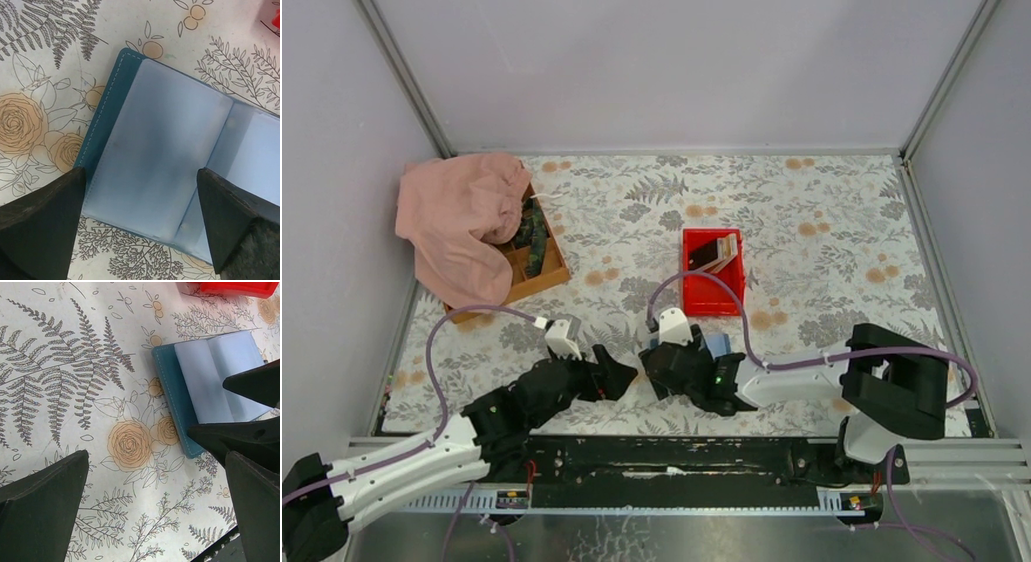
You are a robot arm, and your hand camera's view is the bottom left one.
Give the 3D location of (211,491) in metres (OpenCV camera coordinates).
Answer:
(0.069, 0.067, 0.237)

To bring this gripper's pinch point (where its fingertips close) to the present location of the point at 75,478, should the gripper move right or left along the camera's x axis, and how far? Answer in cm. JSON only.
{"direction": "left", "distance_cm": 4.3}

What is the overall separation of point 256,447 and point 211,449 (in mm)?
45

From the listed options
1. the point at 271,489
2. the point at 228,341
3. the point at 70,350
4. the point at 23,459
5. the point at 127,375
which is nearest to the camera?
the point at 271,489

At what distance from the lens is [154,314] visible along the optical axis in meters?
0.233

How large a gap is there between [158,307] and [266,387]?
125mm

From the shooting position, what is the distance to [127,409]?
8.05 inches

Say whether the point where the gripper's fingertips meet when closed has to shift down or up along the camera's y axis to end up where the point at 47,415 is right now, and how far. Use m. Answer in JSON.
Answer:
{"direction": "up", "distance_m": 0.024}

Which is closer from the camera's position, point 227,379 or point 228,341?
point 227,379

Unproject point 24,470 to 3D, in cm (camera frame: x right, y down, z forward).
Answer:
(-7.2, 3.0, 16.2)

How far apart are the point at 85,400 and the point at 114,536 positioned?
0.101 meters

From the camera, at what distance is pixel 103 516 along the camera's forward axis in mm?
182

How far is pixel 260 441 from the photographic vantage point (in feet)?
0.481

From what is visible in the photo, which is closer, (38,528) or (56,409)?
(38,528)

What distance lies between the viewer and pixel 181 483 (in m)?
0.220

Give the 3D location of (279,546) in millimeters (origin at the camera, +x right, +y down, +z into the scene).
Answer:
(47, 42, 79)

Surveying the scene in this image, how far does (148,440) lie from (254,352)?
17.2cm

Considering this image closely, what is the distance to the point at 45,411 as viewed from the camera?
6.82 inches

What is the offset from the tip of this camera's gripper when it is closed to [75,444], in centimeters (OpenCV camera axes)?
(-5.5, -0.4, 3.1)

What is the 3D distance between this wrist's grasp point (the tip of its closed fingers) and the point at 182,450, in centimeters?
8.3

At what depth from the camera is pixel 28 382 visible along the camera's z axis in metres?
0.171

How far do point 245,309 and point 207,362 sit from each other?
12.9cm

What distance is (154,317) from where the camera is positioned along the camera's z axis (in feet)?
0.764

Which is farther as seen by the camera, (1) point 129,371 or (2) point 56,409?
(1) point 129,371

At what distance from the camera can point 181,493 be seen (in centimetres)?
21.9

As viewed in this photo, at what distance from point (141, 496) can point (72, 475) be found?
0.087 metres

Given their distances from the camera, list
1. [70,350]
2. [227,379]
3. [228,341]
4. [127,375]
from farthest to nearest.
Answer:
[228,341] > [227,379] > [127,375] > [70,350]
